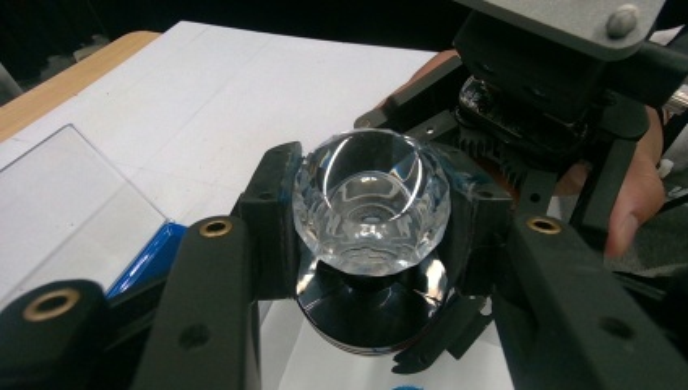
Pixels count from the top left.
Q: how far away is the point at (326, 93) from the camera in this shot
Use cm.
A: About 38.5 centimetres.
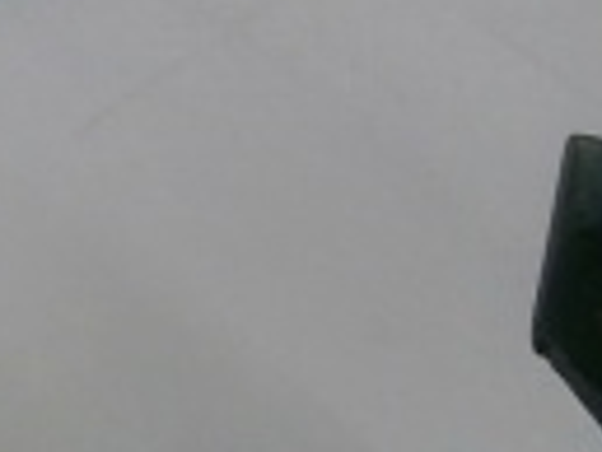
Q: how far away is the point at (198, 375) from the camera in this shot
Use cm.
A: About 18.1 centimetres.
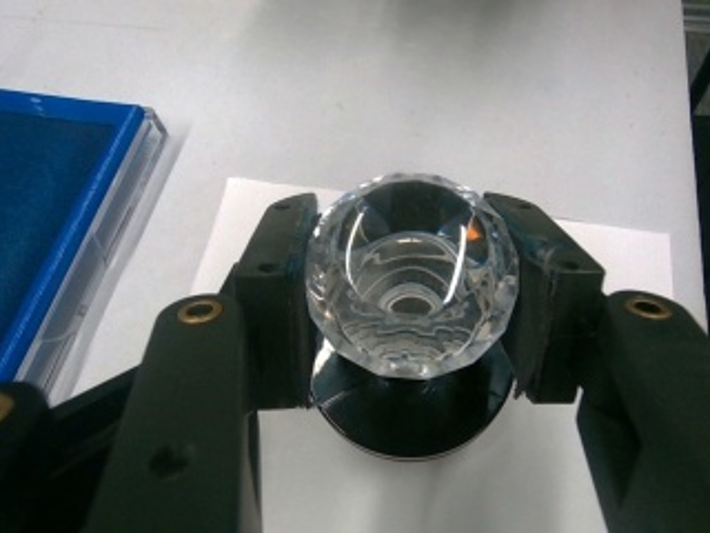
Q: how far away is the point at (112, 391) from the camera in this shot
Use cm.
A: About 7.5 centimetres.
